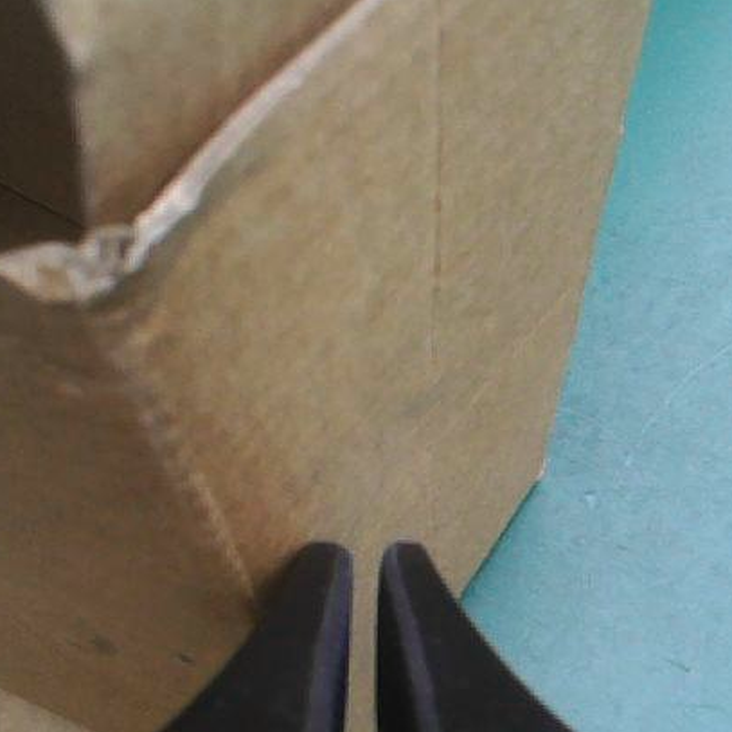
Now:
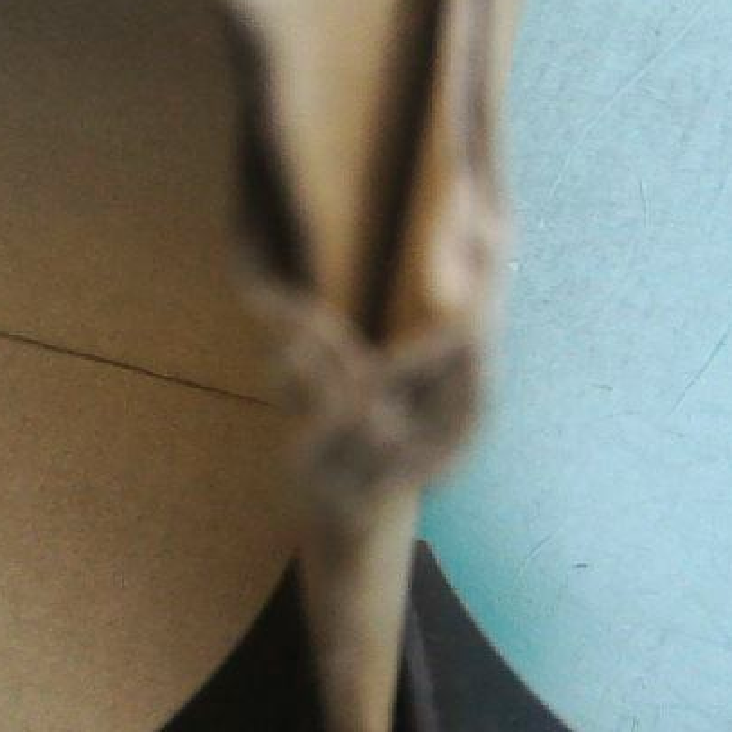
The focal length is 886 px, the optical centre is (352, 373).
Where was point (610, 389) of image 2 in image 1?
[687, 670]
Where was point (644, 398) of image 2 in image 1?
[729, 691]
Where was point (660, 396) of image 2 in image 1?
out of view
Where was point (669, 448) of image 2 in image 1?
out of view
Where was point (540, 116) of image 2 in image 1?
[642, 349]
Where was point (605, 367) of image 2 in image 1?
[683, 642]
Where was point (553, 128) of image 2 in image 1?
[655, 364]
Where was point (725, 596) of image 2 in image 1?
out of view
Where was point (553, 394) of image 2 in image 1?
[615, 660]
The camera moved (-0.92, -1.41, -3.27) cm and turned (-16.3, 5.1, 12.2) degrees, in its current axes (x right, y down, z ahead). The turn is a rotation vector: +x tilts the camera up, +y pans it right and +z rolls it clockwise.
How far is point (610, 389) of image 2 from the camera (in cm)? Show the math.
Match in image 1: (687, 670)
Lens distortion: small
Without the rotation = (687, 670) rotated by (16.3, -5.1, -12.2) degrees = (613, 342)
Disparity in y = 342 - 389 = -47 px
Pixels from centre = 342 - 373 = -31 px
Depth = (focal length * move down - pixels from centre * move ahead) / disparity = (886 * (-1.41) - (-31) * (-3.27)) / (-47) = (-1249.26 - 101.37) / (-47) = -1350.63 / (-47) = 28.7 cm
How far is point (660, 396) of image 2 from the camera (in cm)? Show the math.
Match in image 1: out of view, so can't triangulate
Estimated depth ~ 27.5 cm
